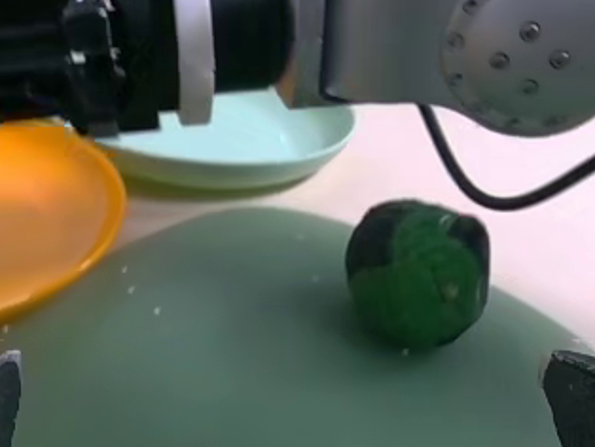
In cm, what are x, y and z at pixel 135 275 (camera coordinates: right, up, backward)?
(-6.8, -2.2, -31.0)

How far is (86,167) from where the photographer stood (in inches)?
14.06

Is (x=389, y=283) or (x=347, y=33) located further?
(x=389, y=283)

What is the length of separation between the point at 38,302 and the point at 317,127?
0.811 feet

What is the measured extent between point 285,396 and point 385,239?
0.068 m

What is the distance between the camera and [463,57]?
0.753 ft

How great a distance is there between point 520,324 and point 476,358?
1.41 inches

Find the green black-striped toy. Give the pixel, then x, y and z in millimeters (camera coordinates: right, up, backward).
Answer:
(421,269), at (43, -17, -272)

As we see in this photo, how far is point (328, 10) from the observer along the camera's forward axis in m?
0.234

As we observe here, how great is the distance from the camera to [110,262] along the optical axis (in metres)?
0.316

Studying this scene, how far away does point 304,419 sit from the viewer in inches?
9.83

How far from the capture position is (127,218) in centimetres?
35.4

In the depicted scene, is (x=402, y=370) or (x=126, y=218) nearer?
(x=402, y=370)

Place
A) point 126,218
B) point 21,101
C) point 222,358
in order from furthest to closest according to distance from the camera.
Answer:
point 126,218
point 222,358
point 21,101

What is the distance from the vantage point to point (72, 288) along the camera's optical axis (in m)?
0.293

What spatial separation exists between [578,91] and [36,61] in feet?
0.506

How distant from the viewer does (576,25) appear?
22.0 cm

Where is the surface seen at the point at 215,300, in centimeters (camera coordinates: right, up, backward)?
(-3.4, -3.2, -30.3)
